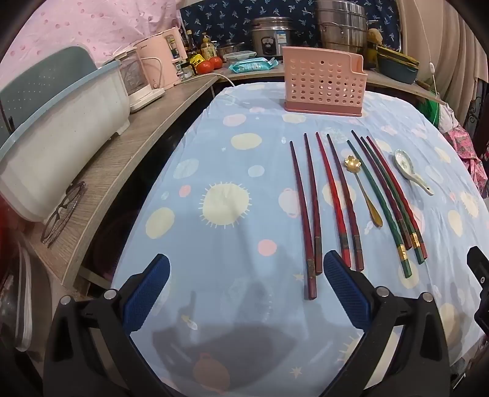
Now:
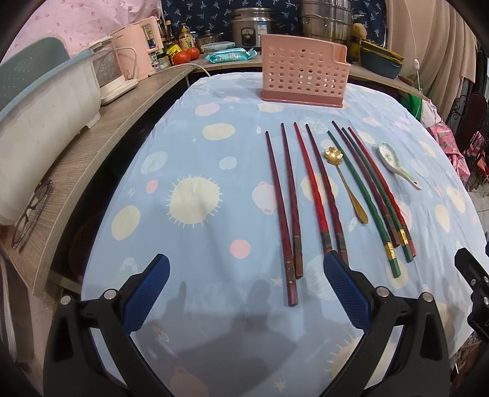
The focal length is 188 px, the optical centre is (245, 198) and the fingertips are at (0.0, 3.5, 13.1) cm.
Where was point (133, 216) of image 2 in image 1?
[167, 217]
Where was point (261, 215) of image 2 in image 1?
[286, 218]
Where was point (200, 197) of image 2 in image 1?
[231, 201]
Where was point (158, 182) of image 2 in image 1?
[190, 187]
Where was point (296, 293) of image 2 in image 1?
[315, 287]
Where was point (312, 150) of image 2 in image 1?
[333, 159]
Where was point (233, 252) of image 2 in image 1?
[260, 251]
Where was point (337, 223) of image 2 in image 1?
[354, 226]
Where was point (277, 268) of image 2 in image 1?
[300, 265]
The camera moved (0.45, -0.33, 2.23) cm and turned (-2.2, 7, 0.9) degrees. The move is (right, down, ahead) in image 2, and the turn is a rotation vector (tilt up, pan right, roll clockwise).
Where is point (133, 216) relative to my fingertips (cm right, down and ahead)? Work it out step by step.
In image 1: (167, 217)
Lens distortion: too large to triangulate
Depth: about 19.8 cm
Right of the camera: about -13.6 cm
Down from the camera: about 2.2 cm
From the fingertips = (right, down, depth) - fingertips = (-13.6, 2.2, 19.8) - (0.0, 3.5, 13.1) = (-13.6, -1.3, 6.7) cm
Would the fingertips close on that exact spot? no
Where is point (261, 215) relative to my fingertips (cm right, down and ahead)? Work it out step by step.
In image 1: (286, 218)
Lens distortion: small
Corrected for the turn = (286, 218) rotated by (2.2, -7, -0.9) degrees = (263, 210)
Disparity in y = 210 - 215 = -5 px, too small to triangulate
Depth: about 19.1 cm
Right of the camera = (x - centre x) * depth / focal length = (261 - 245) * 19.1 / 188 = 1.6 cm
Down from the camera = (y - centre y) * depth / focal length = (215 - 198) * 19.1 / 188 = 1.7 cm
From the fingertips = (right, down, depth) - fingertips = (1.6, 1.7, 19.1) - (0.0, 3.5, 13.1) = (1.6, -1.8, 6.0) cm
Would the fingertips close on that exact spot? no
